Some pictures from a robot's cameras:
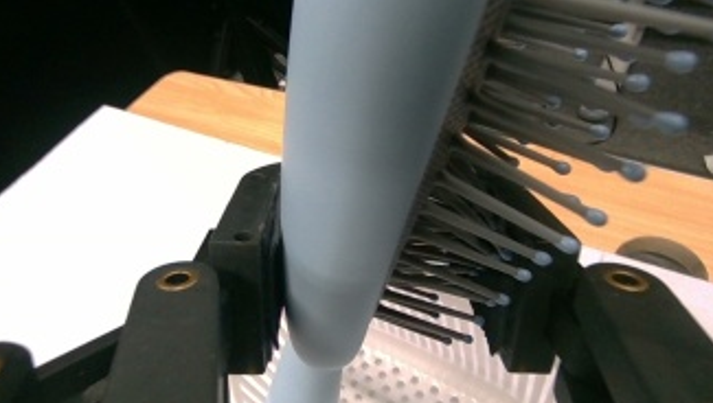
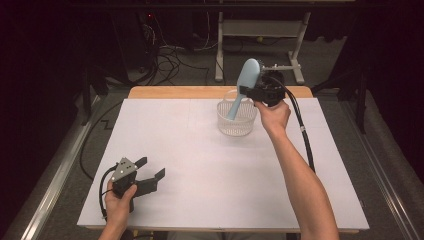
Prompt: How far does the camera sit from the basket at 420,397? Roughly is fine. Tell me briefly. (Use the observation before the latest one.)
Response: 26cm.

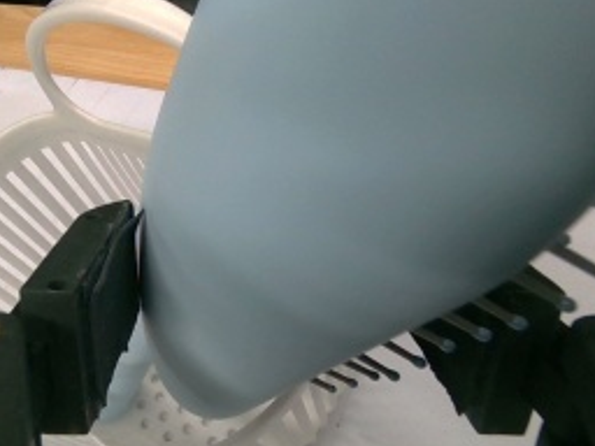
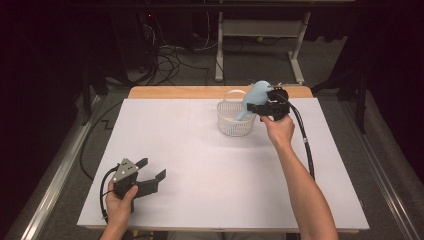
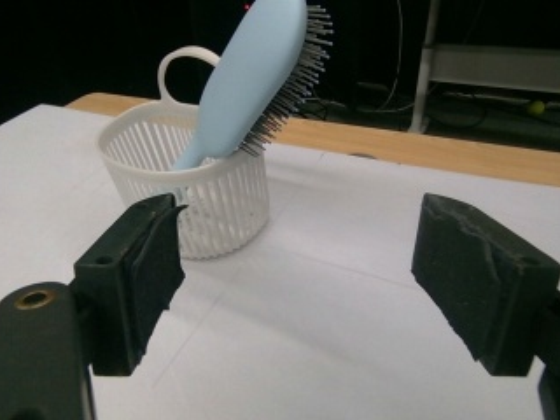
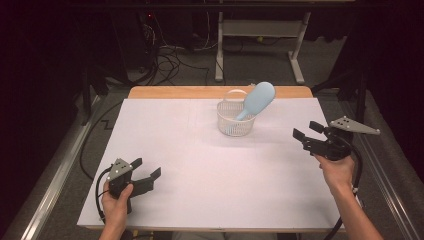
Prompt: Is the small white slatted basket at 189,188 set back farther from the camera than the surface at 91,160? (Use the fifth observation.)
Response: Nope.

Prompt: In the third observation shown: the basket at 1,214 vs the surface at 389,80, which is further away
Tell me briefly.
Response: The basket at 1,214 is further.

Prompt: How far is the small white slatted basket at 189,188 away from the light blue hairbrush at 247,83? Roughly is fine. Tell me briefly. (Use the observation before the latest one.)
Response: It's about 8cm.

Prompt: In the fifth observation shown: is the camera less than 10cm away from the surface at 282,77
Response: Nope.

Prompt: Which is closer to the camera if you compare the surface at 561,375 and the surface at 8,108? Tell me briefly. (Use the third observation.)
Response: Pretty sure it's the surface at 561,375.

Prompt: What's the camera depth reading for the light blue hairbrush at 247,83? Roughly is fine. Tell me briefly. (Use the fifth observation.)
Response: Maybe 22cm.

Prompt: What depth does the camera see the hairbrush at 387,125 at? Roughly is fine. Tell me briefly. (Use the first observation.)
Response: Looks like 6cm.

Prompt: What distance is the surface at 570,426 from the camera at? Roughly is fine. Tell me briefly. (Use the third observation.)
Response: The depth is 7cm.

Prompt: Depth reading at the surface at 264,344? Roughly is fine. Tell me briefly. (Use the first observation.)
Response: Estimated at 8cm.

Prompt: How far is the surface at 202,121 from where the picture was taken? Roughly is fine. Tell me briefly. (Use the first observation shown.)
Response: 50cm.

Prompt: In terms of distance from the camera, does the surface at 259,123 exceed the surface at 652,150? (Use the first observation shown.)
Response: Nope.

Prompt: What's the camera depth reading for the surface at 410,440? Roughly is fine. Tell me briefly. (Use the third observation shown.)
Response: It's roughly 19cm from the lens.

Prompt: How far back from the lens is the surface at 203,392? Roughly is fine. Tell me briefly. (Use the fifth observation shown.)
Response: 23cm or so.

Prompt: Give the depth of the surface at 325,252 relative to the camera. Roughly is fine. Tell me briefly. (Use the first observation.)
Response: It's roughly 7cm from the lens.

